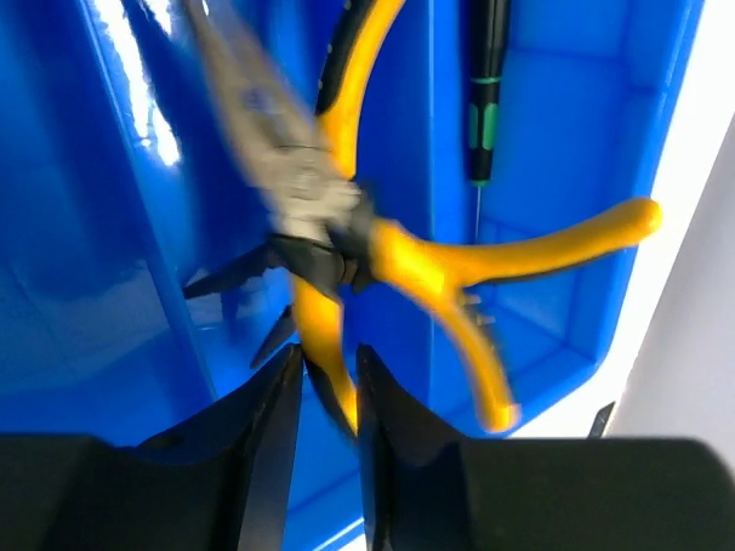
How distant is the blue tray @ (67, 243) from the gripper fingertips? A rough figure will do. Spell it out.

Four inches

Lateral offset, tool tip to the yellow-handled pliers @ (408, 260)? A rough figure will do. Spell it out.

One inch right

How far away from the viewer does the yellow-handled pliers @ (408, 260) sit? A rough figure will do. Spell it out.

Five inches

